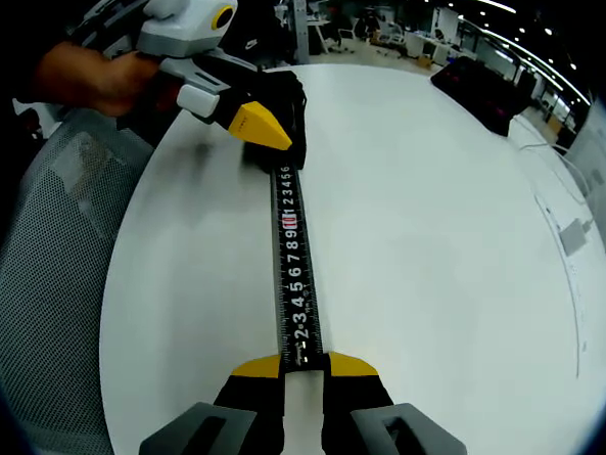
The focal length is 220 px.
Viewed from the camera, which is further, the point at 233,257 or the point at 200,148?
the point at 200,148

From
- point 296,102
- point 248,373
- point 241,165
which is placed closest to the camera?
point 248,373

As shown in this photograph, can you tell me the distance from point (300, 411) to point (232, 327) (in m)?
0.074

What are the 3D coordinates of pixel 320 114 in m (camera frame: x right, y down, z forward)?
(0.023, -0.157, 0.269)

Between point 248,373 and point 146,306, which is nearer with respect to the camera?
point 248,373

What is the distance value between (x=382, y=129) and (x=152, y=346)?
0.330m

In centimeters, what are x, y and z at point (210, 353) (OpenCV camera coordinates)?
(-6.6, 8.7, 12.4)

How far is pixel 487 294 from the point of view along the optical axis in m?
0.124

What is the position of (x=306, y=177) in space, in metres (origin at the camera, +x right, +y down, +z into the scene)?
(0.003, -0.048, 0.203)

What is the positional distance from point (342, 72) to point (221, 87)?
1.190 ft

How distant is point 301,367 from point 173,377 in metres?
0.107

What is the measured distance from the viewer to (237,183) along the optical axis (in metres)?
0.208

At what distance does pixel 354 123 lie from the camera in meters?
0.249

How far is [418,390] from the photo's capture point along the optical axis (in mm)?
98

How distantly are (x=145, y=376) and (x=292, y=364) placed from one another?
0.441 feet

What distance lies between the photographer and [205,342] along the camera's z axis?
12.8 cm

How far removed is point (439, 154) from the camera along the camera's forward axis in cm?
20.7

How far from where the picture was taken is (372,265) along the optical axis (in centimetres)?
14.8

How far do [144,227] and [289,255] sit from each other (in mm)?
176

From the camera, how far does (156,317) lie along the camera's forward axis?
13.9cm

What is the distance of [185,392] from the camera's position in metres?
0.107

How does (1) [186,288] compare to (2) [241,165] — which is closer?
(1) [186,288]

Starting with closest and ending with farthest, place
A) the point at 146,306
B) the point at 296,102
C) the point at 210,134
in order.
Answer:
the point at 146,306 → the point at 296,102 → the point at 210,134
